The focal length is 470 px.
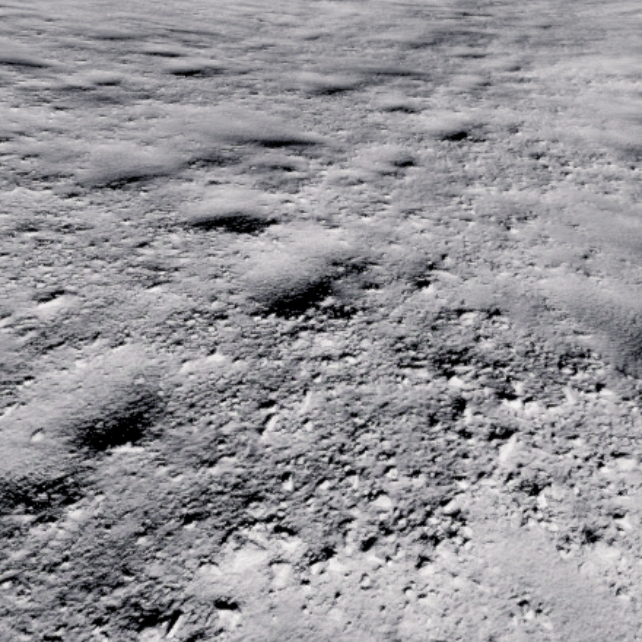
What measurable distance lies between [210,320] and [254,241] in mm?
965

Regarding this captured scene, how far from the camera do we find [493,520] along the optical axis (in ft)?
6.13

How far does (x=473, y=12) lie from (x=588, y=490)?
14430 millimetres

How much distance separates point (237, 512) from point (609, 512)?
1548mm

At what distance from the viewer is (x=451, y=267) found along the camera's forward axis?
3.44 m

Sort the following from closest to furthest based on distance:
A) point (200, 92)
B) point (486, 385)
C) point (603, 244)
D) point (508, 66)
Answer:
point (486, 385) → point (603, 244) → point (200, 92) → point (508, 66)

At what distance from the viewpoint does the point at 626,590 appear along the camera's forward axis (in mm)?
1707

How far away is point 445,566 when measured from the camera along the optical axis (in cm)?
170

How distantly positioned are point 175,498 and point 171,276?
159 cm

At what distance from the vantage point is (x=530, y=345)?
2798 millimetres

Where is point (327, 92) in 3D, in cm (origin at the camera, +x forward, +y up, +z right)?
(701, 329, 8)

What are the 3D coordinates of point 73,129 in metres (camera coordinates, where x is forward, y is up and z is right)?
(4.85, 1.95, -2.55)

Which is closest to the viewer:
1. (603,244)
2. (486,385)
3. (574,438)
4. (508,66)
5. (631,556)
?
(631,556)

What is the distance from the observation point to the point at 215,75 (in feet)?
23.8

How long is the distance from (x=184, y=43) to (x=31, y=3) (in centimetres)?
371

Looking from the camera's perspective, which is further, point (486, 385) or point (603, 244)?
point (603, 244)

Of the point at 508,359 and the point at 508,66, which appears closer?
the point at 508,359

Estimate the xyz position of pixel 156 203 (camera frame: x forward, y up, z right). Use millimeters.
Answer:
(3746, 924, -1313)

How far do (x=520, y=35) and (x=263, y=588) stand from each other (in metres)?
12.8

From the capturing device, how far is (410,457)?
2.07 metres

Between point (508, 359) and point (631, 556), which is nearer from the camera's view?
point (631, 556)

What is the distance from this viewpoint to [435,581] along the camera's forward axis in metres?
1.65

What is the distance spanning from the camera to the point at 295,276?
10.4 feet
